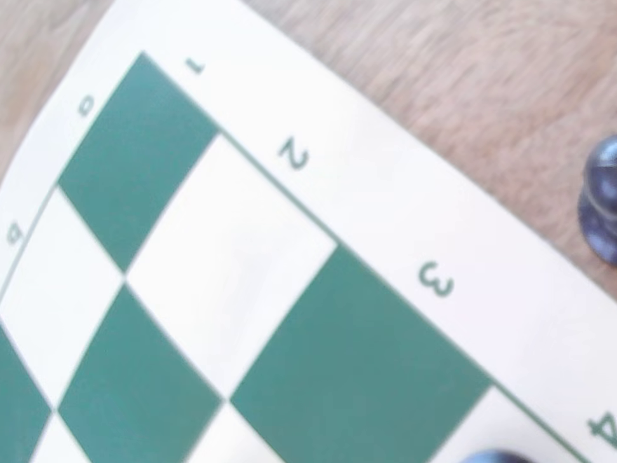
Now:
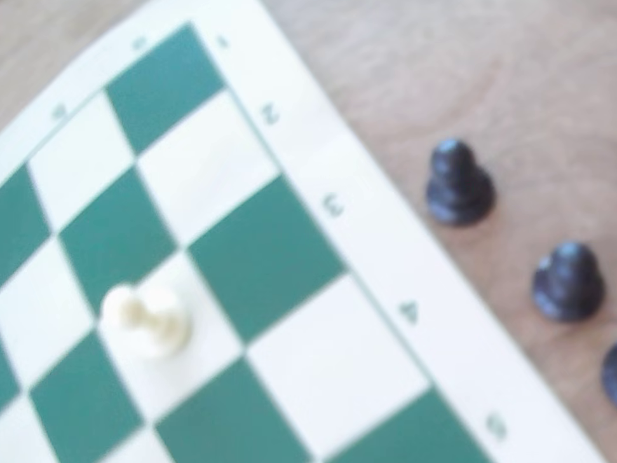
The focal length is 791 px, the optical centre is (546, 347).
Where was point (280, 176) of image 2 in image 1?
[339, 249]
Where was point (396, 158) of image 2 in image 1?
[513, 174]
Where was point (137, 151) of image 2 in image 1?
[123, 263]
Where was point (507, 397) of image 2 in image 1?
out of view
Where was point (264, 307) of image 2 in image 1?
[376, 460]
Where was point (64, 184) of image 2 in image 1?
[47, 334]
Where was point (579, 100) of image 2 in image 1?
out of view
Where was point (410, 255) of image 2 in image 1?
[583, 330]
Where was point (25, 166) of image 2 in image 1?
out of view
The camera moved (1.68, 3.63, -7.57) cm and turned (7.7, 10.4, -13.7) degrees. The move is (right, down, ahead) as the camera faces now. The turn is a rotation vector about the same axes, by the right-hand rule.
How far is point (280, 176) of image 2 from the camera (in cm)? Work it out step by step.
Match in image 1: (339, 249)
Lens distortion: too large to triangulate
Depth ≈ 20.1 cm
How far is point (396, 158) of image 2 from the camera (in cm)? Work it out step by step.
Match in image 1: (513, 174)
Lens distortion: too large to triangulate
Depth ≈ 20.4 cm
